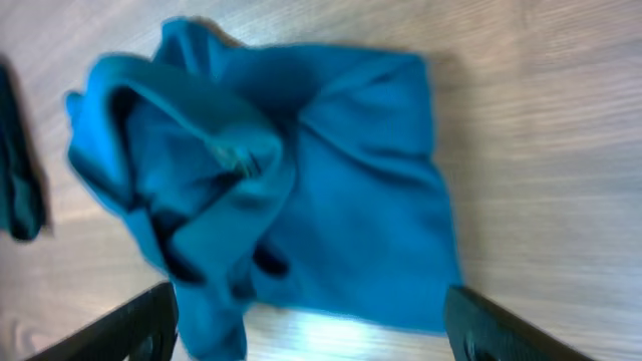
What up/down adjustment of the end effector, in its own frame, centers it on the blue garment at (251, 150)? -> Up: 0.7 cm
how far till the fingertips are even with the blue garment -> 11.0 cm
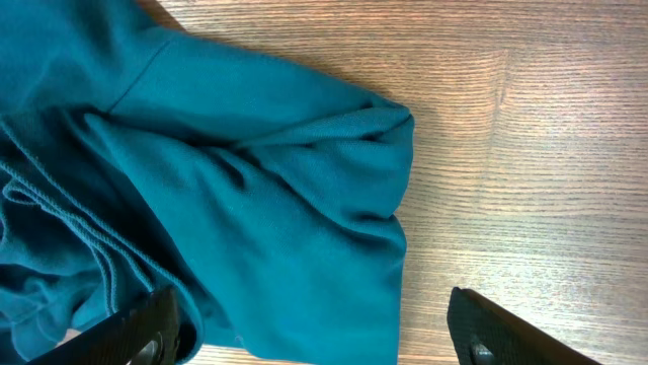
What up/down adjustment of the end effector, in its own frame, centers it on the blue garment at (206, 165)? -> Up: 0.3 cm
how far till the fingertips are even with the blue garment -> 9.8 cm
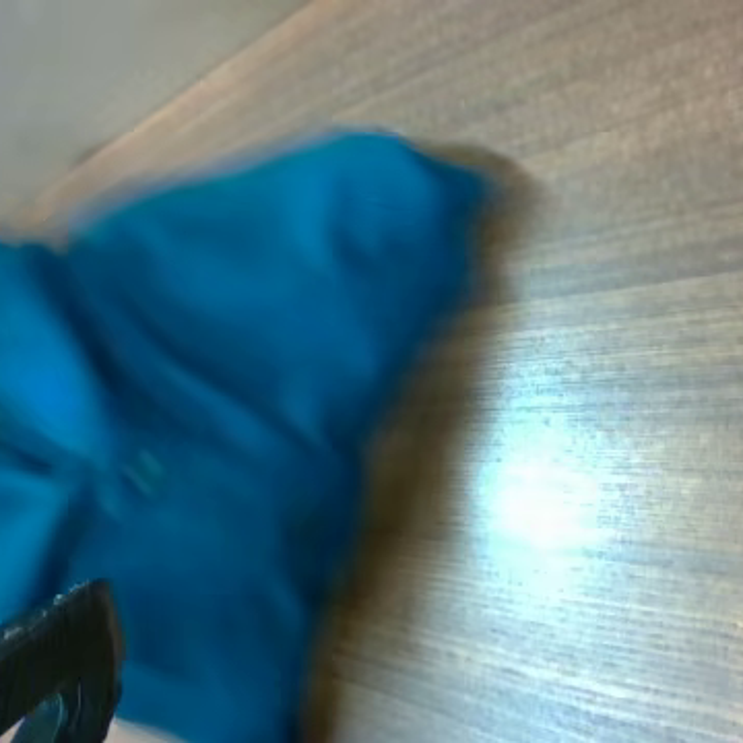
how far till the fingertips are even with the blue garment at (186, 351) -> 18.0 cm
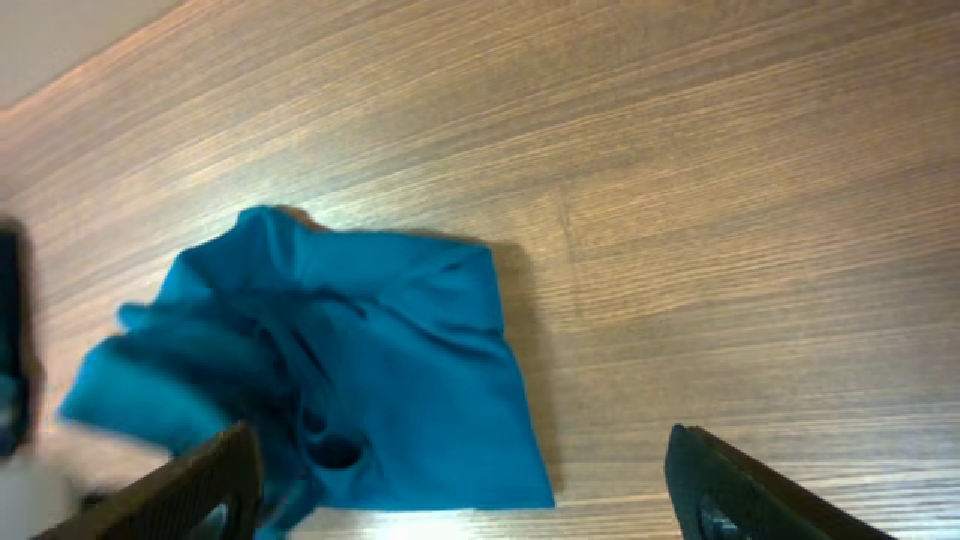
how far till the fingertips are even with the blue cloth at (321, 335) -> 24.2 cm
